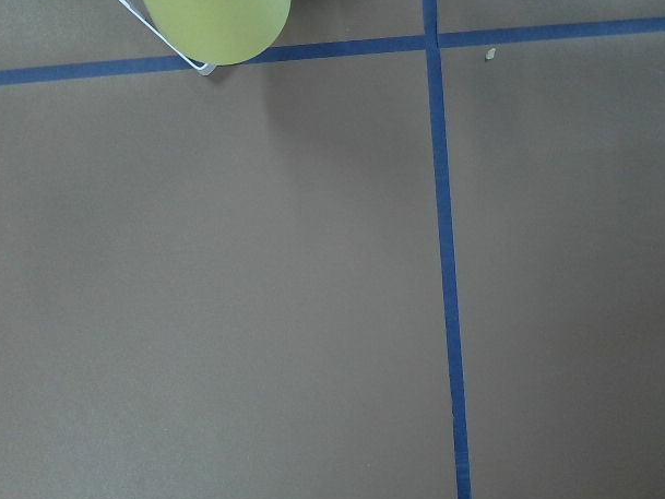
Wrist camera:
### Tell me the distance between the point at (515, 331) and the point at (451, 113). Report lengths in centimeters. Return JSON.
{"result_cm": 16.1}

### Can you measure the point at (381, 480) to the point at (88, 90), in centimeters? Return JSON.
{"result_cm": 34.4}

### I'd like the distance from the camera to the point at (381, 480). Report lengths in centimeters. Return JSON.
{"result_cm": 36.6}

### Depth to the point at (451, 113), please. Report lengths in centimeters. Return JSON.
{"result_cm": 35.2}

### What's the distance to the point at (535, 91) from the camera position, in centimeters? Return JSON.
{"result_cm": 35.1}

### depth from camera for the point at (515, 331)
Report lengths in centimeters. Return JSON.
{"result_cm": 36.1}

